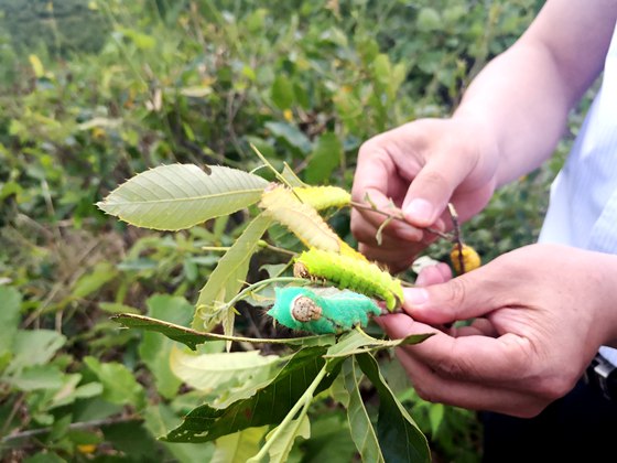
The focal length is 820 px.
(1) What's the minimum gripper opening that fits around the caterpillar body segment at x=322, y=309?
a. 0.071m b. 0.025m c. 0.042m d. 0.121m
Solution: b
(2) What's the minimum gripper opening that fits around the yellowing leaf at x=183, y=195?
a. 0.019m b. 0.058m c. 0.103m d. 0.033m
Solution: d
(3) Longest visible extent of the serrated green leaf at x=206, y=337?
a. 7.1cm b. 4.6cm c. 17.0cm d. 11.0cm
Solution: d
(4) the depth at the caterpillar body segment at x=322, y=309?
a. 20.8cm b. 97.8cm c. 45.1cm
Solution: c
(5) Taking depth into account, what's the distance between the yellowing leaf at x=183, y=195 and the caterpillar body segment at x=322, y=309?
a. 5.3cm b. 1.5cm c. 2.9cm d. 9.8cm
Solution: d
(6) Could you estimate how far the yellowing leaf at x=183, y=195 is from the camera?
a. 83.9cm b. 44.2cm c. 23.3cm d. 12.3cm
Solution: b
